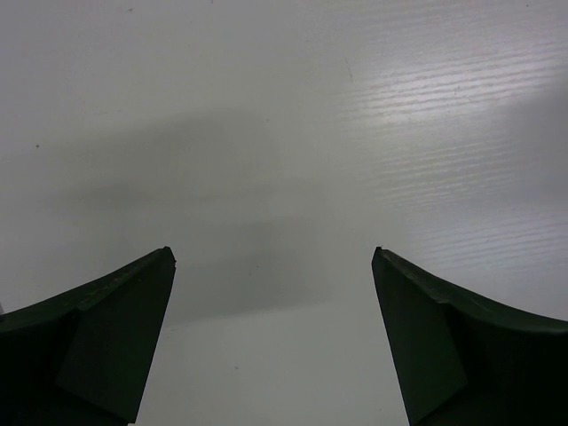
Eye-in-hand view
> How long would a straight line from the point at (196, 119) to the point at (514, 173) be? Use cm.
about 20.7 centimeters
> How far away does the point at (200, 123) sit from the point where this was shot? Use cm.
about 22.3 centimeters
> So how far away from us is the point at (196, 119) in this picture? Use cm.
about 22.3 centimeters
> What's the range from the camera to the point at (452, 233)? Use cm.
about 23.3 centimeters
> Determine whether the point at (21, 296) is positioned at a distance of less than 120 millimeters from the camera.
no
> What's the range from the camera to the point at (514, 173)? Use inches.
about 8.7 inches
